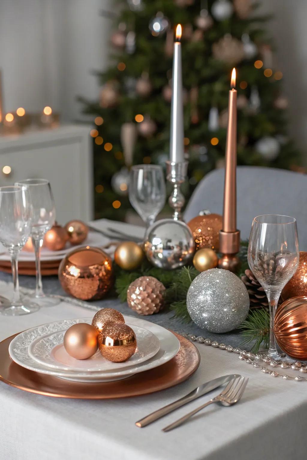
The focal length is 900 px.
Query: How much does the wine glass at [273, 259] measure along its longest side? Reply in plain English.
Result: I'd guess 0.22 metres.
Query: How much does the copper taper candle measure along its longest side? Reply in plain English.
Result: I'd guess 0.36 metres.
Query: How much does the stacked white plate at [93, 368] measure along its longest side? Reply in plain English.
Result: I'd guess 0.26 metres.
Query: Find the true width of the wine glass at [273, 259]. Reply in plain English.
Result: The wine glass at [273, 259]: about 0.08 metres.
